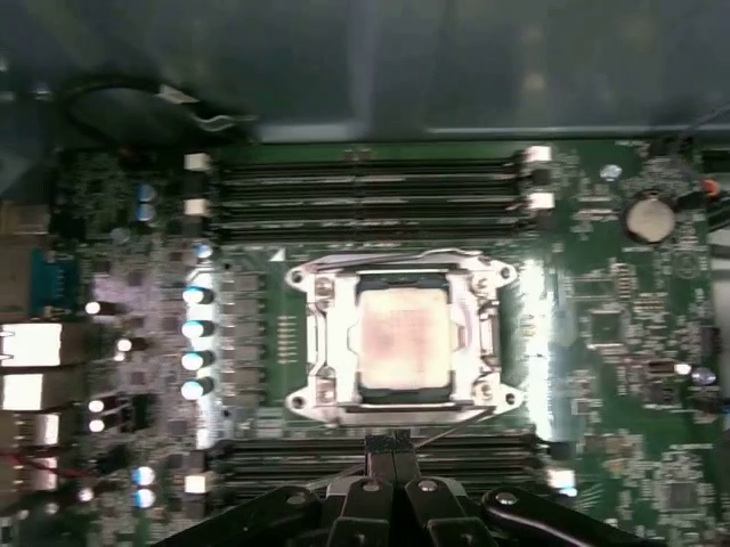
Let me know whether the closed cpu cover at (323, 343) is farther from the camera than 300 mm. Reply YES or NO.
NO
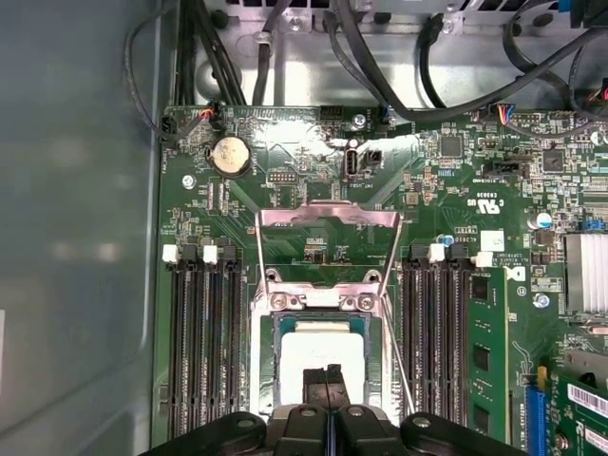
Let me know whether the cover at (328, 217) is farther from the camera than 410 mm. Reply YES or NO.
NO
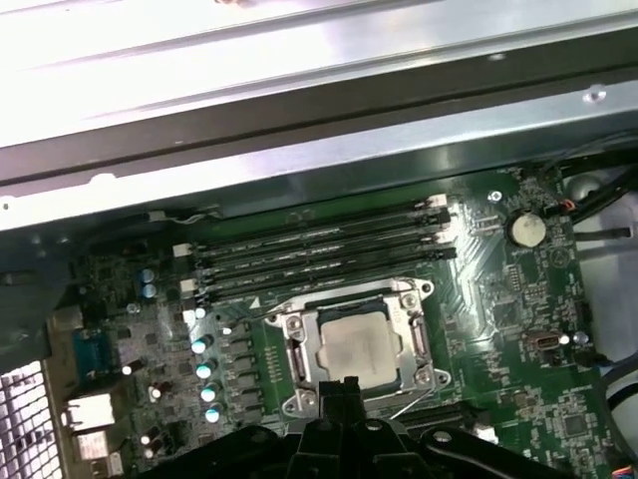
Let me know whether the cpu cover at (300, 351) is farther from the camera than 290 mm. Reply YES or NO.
NO
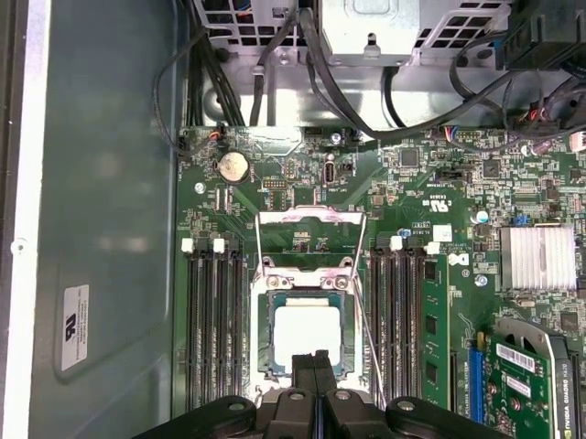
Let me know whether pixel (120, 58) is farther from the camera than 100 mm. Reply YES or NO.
YES
